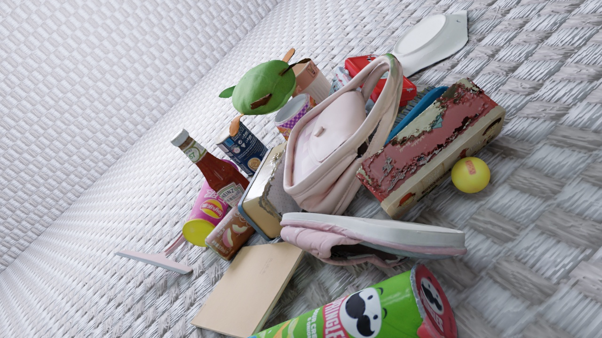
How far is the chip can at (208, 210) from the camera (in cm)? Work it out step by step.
Edges: (217, 193), (193, 244)
Actual size across the view: about 11.9 cm
Size in pixels = sqrt((217 - 193)^2 + (244 - 193)^2) = 56 px
Focal length: about 430 px
Depth = focal length * actual size / size in pixels = 430 * 11.9 / 56 = 91.4 cm
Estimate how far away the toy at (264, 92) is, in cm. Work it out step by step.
Edges: (229, 135), (309, 59)
Actual size across the view: about 22.2 cm
Size in pixels = sqrt((309 - 229)^2 + (135 - 59)^2) = 110 px
Depth = focal length * actual size / size in pixels = 430 * 22.2 / 110 = 86.8 cm
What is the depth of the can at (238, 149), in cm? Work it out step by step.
Edges: (222, 130), (259, 166)
Actual size across the view: about 11.3 cm
Size in pixels = sqrt((259 - 222)^2 + (166 - 130)^2) = 52 px
Depth = focal length * actual size / size in pixels = 430 * 11.3 / 52 = 93.4 cm
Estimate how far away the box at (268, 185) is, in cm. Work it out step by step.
Edges: (285, 141), (268, 240)
Actual size across the view: about 16.4 cm
Size in pixels = sqrt((285 - 268)^2 + (240 - 141)^2) = 100 px
Depth = focal length * actual size / size in pixels = 430 * 16.4 / 100 = 70.5 cm
